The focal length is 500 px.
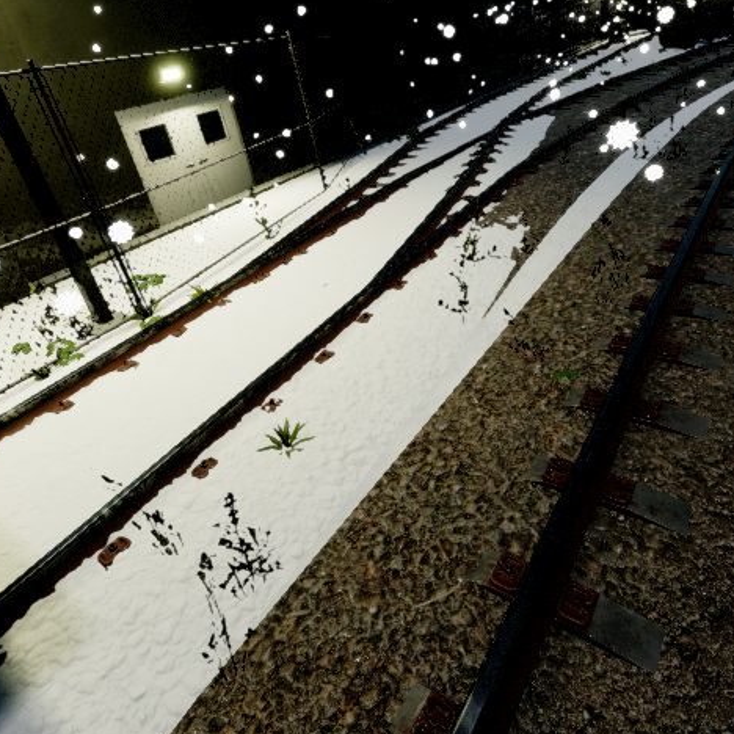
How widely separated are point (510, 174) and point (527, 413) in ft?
18.8

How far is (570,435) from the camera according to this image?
10.5 ft

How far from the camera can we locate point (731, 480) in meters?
2.76

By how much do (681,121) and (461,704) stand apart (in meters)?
11.6

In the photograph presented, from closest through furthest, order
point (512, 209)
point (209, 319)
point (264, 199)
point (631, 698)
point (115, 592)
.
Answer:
point (631, 698)
point (115, 592)
point (209, 319)
point (512, 209)
point (264, 199)

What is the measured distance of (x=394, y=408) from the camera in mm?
3896

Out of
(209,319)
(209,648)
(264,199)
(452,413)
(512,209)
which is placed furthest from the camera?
(264,199)

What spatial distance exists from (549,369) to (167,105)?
34.7ft

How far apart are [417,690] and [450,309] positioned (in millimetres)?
3108

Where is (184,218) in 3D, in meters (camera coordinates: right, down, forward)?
(-4.24, -3.47, 11.23)

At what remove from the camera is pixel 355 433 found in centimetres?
371

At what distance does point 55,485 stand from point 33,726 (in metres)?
1.79

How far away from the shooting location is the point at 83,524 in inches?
122

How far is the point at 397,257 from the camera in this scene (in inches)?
226

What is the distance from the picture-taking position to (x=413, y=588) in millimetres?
2629

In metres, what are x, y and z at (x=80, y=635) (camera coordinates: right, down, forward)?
(-1.48, 1.37, 2.72)

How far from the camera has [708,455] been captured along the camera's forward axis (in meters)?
2.91

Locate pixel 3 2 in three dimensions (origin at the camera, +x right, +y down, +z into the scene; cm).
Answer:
(-619, -622, 782)

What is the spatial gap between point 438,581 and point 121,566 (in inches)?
71.7

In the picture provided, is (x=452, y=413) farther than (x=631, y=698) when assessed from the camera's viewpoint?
Yes

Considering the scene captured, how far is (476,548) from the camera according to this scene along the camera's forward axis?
2.71 m

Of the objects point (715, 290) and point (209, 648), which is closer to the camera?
point (209, 648)
